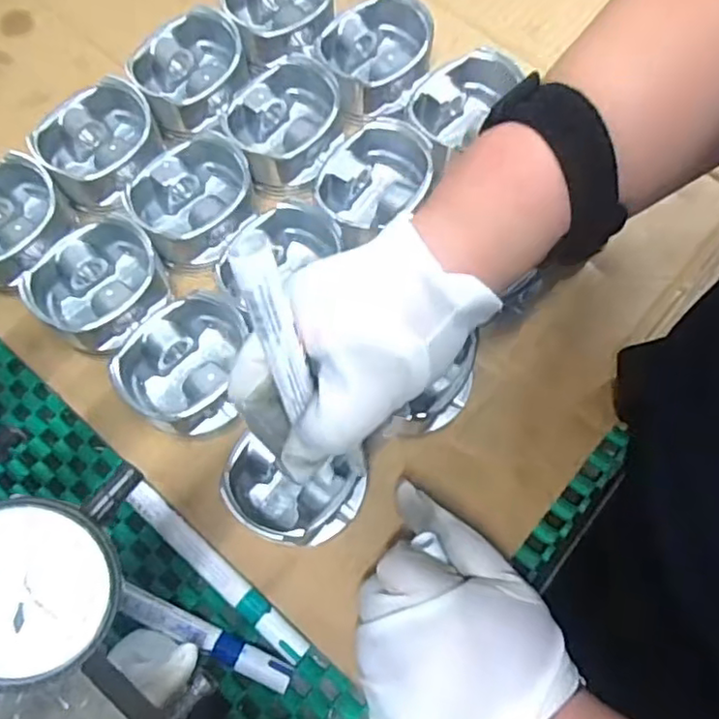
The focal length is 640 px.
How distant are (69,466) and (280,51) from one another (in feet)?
1.01

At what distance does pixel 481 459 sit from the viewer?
14.64 inches

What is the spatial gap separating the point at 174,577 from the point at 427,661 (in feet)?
0.51

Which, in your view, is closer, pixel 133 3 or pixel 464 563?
pixel 464 563

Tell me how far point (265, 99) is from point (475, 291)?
0.24 metres

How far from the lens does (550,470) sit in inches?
14.49

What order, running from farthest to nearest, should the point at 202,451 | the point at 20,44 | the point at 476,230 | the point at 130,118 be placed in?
the point at 20,44 → the point at 130,118 → the point at 202,451 → the point at 476,230

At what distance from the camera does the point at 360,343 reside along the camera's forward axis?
24.1cm

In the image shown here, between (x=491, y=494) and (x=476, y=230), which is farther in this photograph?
(x=491, y=494)

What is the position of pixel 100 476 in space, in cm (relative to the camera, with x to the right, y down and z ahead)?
(-15.7, 7.1, 37.7)

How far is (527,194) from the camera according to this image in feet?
0.80

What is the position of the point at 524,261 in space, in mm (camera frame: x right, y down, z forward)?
(65, -38, 254)

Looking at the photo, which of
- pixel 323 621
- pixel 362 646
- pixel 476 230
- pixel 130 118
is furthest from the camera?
pixel 130 118

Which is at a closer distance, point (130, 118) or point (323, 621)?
point (323, 621)

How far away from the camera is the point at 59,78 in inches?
18.19

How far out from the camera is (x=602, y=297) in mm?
409

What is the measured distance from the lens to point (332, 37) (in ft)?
1.39

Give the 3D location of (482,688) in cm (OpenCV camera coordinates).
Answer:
(5.6, 14.9, 28.6)

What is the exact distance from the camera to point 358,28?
42.5 centimetres

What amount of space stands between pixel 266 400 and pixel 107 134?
0.26 meters

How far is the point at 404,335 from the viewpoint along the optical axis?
24.1cm

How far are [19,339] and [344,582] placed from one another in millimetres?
253

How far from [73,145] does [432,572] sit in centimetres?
35.0
